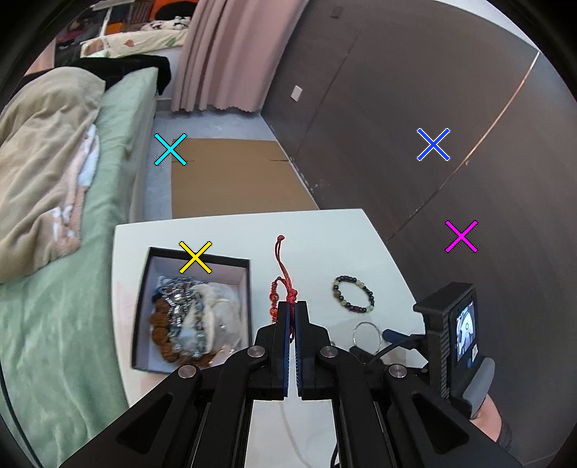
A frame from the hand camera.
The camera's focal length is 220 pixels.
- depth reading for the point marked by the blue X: 0.543 m
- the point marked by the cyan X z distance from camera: 0.996 m
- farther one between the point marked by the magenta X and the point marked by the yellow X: the point marked by the magenta X
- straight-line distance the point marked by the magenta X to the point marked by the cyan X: 1.364 m
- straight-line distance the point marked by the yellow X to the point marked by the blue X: 0.734 m
